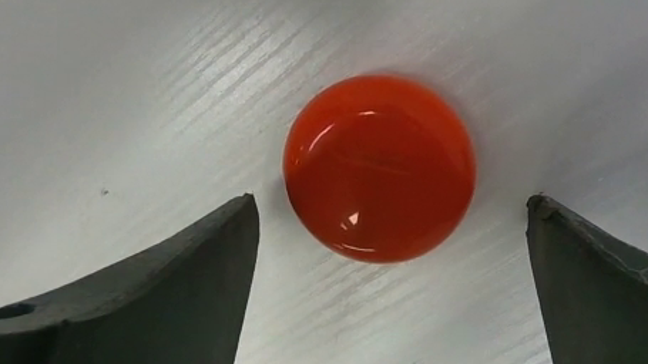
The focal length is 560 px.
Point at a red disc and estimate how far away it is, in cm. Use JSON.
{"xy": [378, 164], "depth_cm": 13.3}
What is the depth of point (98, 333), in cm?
7.0
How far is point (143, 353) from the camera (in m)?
0.082
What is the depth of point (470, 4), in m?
0.139
